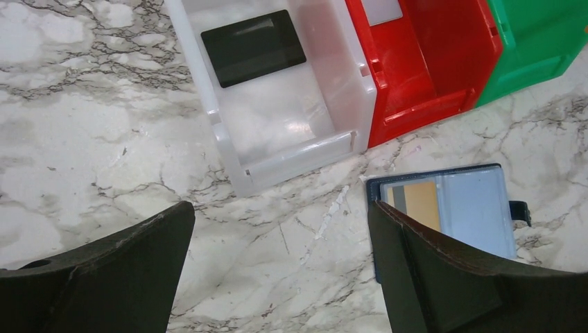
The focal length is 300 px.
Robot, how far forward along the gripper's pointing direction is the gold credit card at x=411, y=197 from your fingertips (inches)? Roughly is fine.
3
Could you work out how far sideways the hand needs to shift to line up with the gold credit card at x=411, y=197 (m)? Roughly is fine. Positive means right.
0.12
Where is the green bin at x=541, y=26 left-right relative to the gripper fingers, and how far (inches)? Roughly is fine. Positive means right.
10
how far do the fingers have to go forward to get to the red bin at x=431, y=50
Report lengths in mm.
203
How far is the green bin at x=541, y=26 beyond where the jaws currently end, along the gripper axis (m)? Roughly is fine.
0.22
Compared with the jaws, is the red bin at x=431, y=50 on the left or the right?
right
